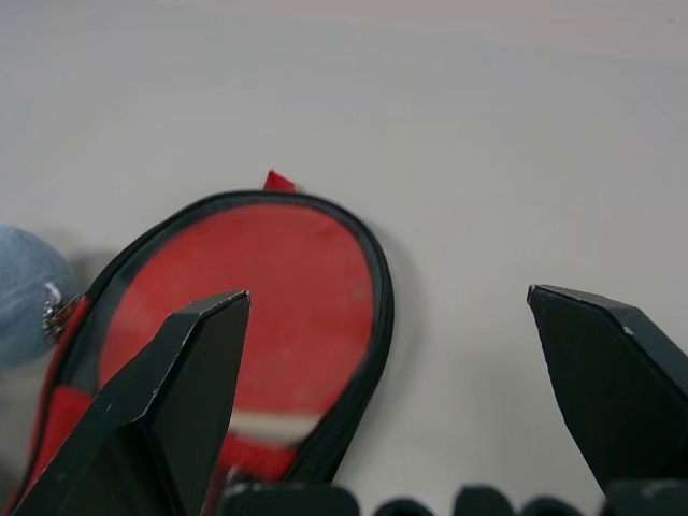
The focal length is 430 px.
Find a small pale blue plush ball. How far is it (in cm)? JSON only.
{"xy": [32, 266], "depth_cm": 22.2}
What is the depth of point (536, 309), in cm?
9.9
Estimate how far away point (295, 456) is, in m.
0.177
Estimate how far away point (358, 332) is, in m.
0.212
